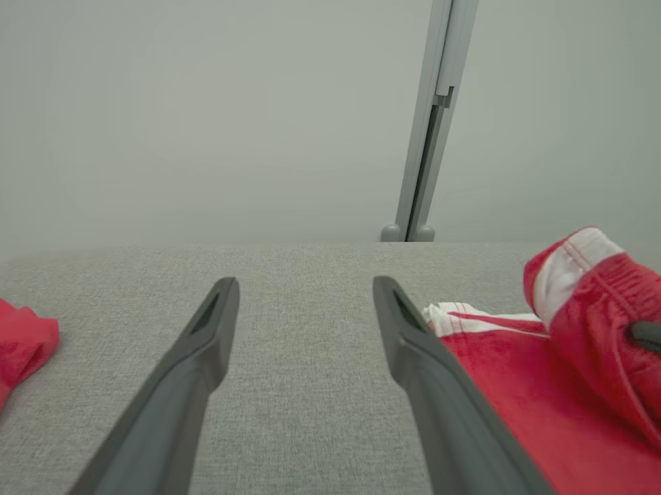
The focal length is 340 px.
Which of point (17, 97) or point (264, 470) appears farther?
point (17, 97)

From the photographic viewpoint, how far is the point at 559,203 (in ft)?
2.412

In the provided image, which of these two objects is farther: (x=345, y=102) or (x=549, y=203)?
(x=549, y=203)

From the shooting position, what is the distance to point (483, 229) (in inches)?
29.66

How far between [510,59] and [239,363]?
0.659 m

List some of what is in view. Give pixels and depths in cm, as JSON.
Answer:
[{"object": "metal post", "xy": [423, 138], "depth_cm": 65.2}, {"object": "pale wall", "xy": [148, 124], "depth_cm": 58.5}]

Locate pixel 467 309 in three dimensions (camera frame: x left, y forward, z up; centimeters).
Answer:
(-10.8, 26.8, -4.9)

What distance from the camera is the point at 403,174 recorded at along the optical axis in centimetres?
68.1

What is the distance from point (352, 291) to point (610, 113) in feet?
2.261

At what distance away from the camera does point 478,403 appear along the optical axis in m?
0.064

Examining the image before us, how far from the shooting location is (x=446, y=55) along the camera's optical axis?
58.6 cm

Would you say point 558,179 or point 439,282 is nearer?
point 439,282

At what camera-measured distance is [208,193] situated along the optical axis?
65.7cm

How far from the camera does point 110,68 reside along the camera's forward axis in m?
0.537

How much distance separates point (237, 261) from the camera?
33.4cm

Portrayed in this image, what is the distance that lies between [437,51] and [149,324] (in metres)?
0.603

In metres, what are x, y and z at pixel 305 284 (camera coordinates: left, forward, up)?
(0.022, 0.298, -0.034)

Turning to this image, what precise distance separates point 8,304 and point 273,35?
51.2 centimetres
